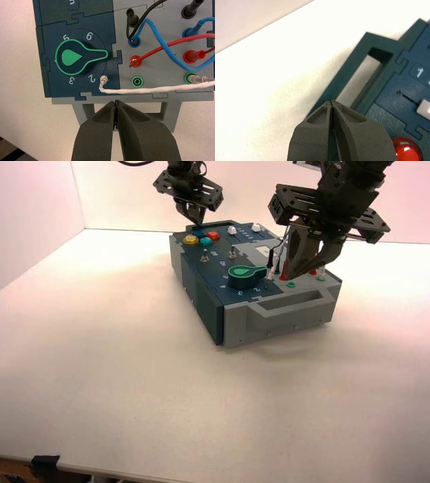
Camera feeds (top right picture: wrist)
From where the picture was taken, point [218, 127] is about 261 mm away.
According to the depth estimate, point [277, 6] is 264 mm from the camera.
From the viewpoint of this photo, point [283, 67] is 257 mm away.
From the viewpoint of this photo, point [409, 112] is 144 mm away.
